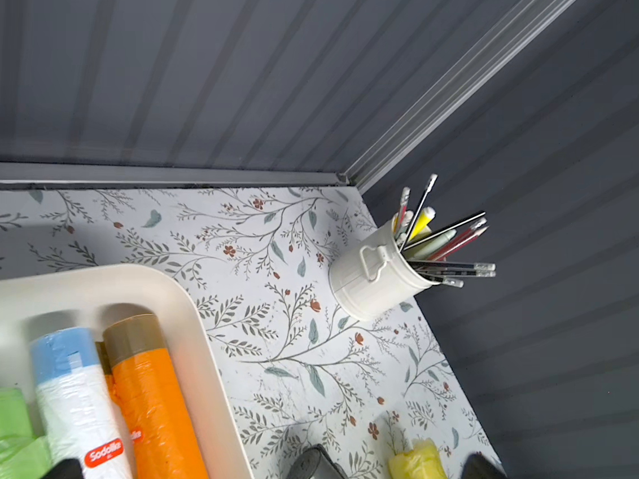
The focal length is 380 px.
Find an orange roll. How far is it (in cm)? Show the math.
Location: (173, 476)
Opposite edges: (131, 433), (188, 415)
Size in the image = √((188 - 131)² + (433 - 415)²) = 60 px
Actual size ≈ 4.2 cm
Depth = focal length × actual size / size in the image = 380 × 4.2 / 60 = 26.6 cm
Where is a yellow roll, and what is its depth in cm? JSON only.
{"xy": [418, 474], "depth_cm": 39.0}
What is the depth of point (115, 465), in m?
0.25
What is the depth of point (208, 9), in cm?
31.5
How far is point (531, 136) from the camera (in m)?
0.50
